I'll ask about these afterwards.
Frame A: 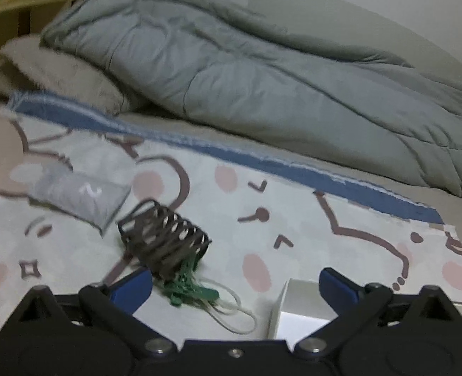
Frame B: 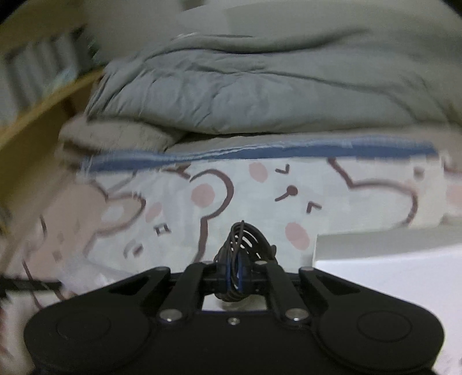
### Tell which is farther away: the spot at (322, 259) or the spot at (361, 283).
spot at (322, 259)

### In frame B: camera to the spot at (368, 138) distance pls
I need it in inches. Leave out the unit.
15.6

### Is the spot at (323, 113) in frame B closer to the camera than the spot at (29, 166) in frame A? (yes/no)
No.

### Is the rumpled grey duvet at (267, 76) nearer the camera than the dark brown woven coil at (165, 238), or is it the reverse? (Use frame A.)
dark brown woven coil

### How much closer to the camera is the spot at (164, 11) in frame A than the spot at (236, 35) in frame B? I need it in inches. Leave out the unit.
7.1

